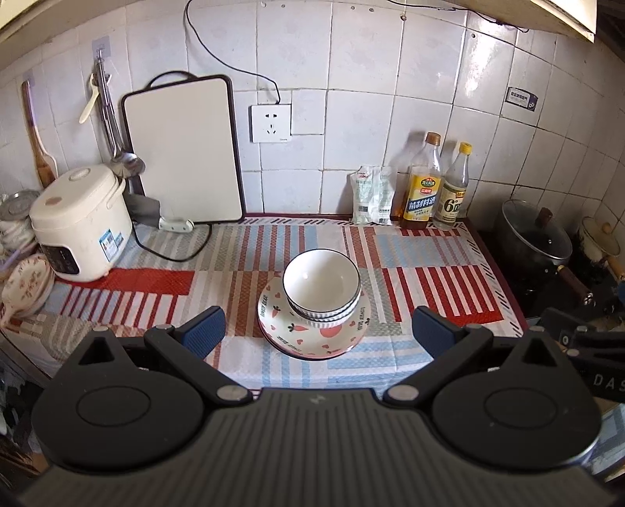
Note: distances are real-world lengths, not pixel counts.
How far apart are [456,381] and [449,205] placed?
73.4 cm

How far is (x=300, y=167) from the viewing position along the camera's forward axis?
70.0cm

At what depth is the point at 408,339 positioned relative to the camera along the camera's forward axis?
0.51m

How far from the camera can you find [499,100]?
1.869 ft

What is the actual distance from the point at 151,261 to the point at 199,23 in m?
0.56

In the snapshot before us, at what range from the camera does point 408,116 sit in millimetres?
615

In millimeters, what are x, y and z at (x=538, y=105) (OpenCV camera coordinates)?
(620, -376, 564)

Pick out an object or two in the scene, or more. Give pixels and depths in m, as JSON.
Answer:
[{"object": "white cutting board", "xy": [183, 150], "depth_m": 0.608}, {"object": "worktop", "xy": [241, 249], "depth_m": 0.671}, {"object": "rice cooker", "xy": [79, 226], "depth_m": 0.462}, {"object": "striped cloth", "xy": [429, 280], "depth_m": 0.622}, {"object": "white plate", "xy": [312, 335], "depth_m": 0.489}, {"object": "lidded black pot", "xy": [534, 237], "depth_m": 0.592}]

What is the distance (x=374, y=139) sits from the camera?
656 millimetres

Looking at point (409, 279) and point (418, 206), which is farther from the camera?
point (418, 206)

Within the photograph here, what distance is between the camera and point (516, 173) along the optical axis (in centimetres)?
71.6

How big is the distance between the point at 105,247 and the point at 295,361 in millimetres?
490

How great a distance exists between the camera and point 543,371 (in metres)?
0.06

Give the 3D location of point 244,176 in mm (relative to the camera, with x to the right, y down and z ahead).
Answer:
(-176, -161, 706)

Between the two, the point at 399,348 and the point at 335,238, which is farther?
the point at 335,238

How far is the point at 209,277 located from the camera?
0.61 metres

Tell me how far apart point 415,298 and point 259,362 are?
34.1 cm
